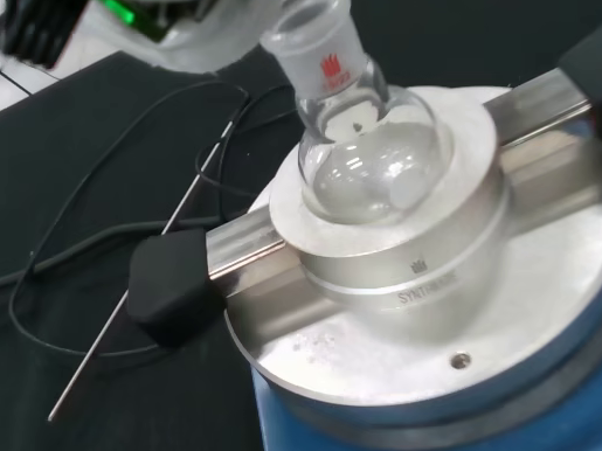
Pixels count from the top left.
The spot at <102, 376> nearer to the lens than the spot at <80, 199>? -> Yes.
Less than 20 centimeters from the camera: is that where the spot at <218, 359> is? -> No.
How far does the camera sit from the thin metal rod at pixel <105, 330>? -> 41.7 centimeters.
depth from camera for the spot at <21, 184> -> 58.5 centimeters.
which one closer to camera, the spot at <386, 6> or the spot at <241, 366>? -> The spot at <241, 366>.
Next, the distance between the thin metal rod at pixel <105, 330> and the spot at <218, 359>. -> 8.7 centimeters.
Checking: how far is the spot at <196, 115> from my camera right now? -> 55.2 centimeters.
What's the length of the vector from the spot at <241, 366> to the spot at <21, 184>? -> 31.8 centimeters.
